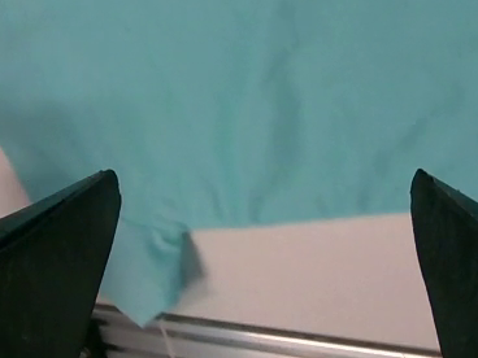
* **the teal cloth at pixel (296, 8) L/R of the gripper:** right
* **the teal cloth at pixel (296, 8) approach depth from the fingertips:** 19 centimetres
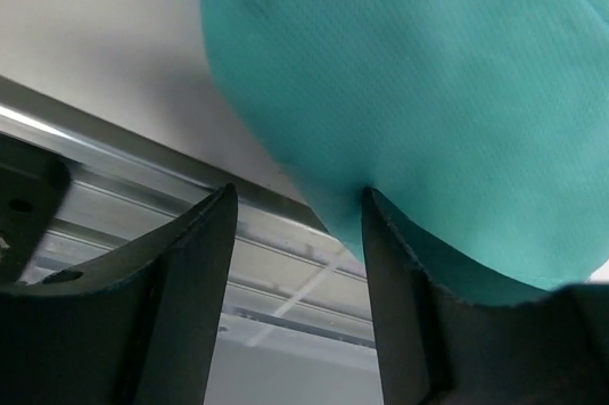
* **the sleeve at pixel (430, 60) L/R of the gripper:** right
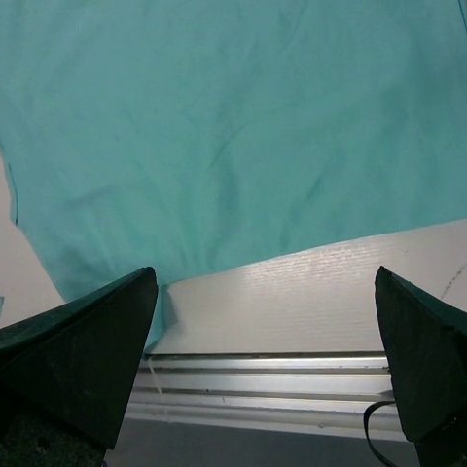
* **the shirt at pixel (240, 126) L/R of the gripper:** left
